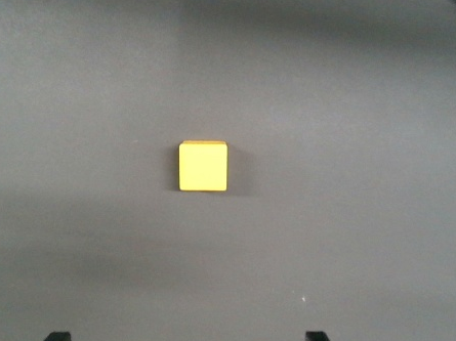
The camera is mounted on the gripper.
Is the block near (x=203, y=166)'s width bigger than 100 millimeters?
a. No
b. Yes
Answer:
a. No
